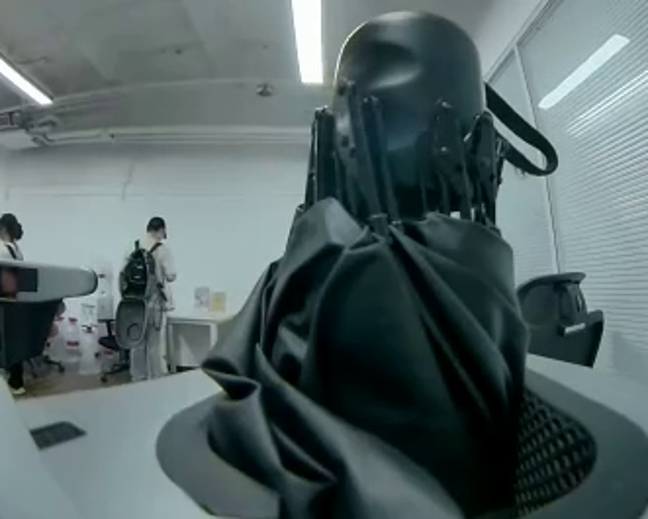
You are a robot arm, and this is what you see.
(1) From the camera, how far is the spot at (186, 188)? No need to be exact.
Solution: Depth: 3.6 meters.
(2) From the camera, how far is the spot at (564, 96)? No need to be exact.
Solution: Depth: 0.8 meters.
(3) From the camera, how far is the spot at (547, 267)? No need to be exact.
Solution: Depth: 1.1 meters.
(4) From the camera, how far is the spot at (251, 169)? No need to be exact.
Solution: Depth: 3.6 meters.
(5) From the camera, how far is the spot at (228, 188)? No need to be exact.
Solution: Depth: 3.6 meters.
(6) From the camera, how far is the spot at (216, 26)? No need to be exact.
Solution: Depth: 2.6 meters.
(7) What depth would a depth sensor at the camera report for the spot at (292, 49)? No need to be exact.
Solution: Around 2.9 meters.
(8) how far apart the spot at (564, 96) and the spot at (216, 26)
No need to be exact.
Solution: Just about 3.3 meters.
